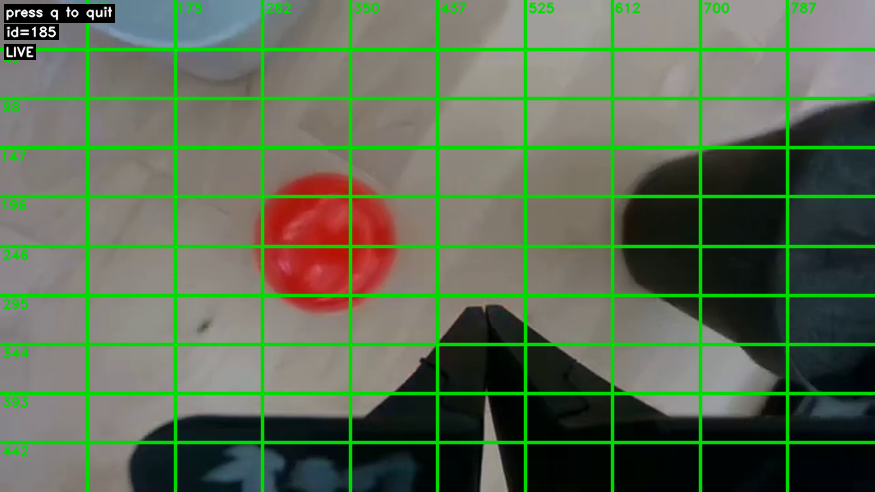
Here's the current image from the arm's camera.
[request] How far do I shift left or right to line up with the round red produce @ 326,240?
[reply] left 0.050 metres
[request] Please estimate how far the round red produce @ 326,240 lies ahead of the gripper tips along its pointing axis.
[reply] 0.051 metres
